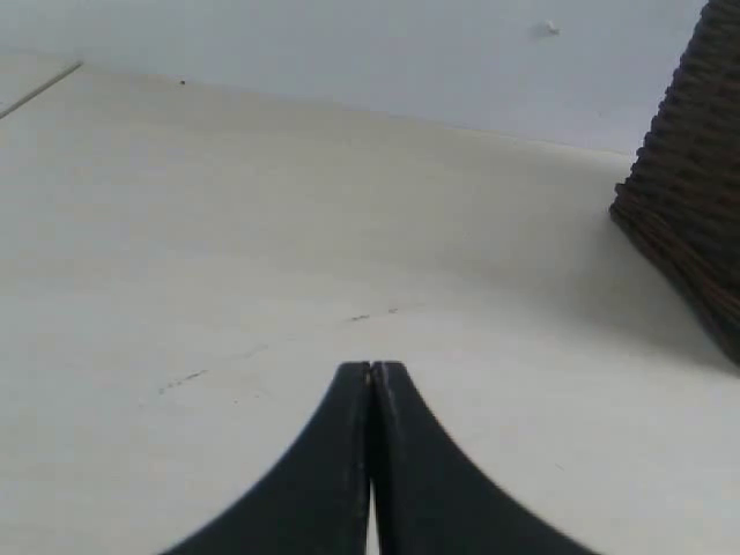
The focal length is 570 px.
> What's the horizontal offset of the basket located at (694, 197) from the tool tip in this view?
(A) 0.26 meters left
(B) 0.26 meters right
B
